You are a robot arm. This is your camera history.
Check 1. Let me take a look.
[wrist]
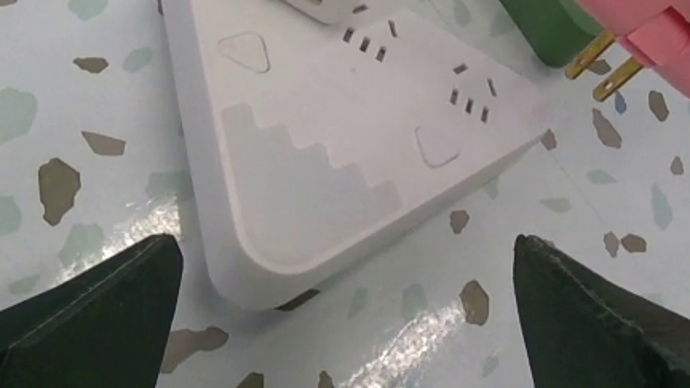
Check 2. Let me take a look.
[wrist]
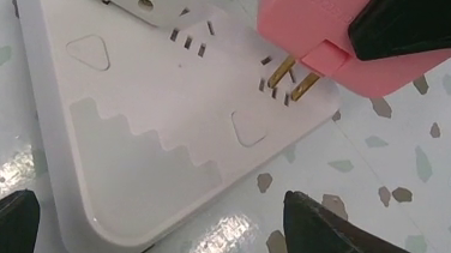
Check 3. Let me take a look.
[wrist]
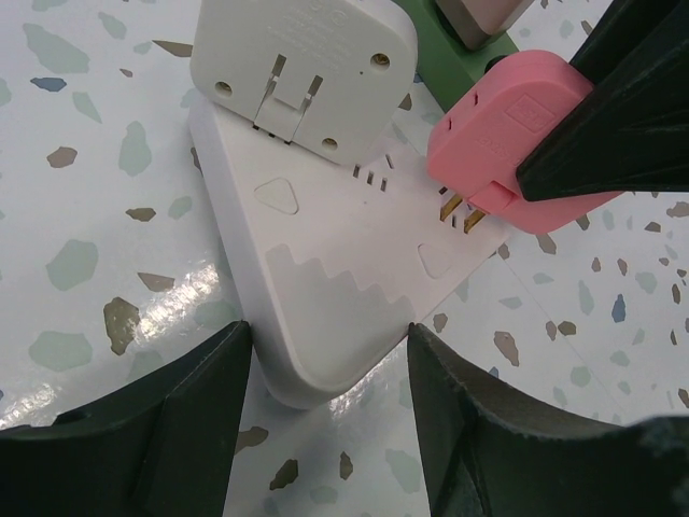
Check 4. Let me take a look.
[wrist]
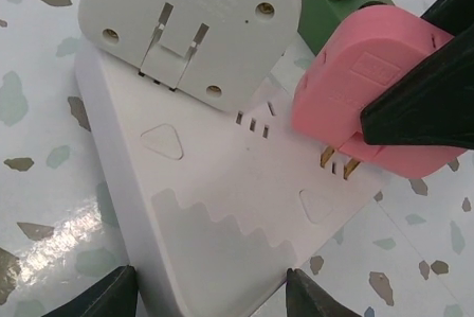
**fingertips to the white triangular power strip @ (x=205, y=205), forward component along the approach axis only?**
approximately 0.016 m

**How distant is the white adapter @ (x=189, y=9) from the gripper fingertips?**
approximately 0.089 m

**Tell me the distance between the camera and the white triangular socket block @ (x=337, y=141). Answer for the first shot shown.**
approximately 0.182 m

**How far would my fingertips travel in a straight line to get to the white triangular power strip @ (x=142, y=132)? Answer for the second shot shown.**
approximately 0.024 m

